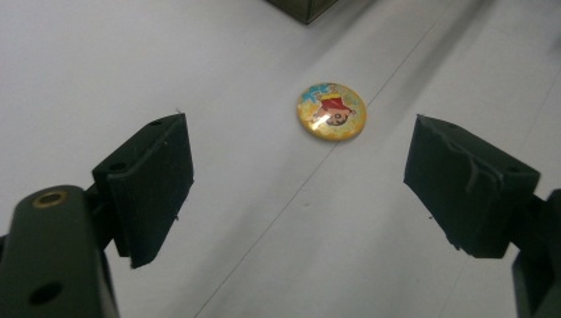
Which of pixel <446, 135> and pixel <25, 122> is at the greater distance from the camera?
1: pixel <446, 135>
2: pixel <25, 122>

2

Estimate the distance that separates pixel <250, 16> and pixel <446, 135>.
1: 0.190 m
2: 0.387 m

1

What's the distance to pixel <196, 94> from the camera position?
1: 0.191 m
2: 0.089 m

1

How far away from the viewer does pixel <250, 16> sit?
1: 0.141 m
2: 0.355 m
3: 0.224 m

3

Estimate the distance between the camera and pixel <203, 265>.
1: 0.402 m
2: 0.243 m
3: 0.147 m

3

From where this photo was taken, how far away is pixel <270, 168>?
1: 0.290 m
2: 0.493 m
3: 0.170 m
4: 0.840 m

3

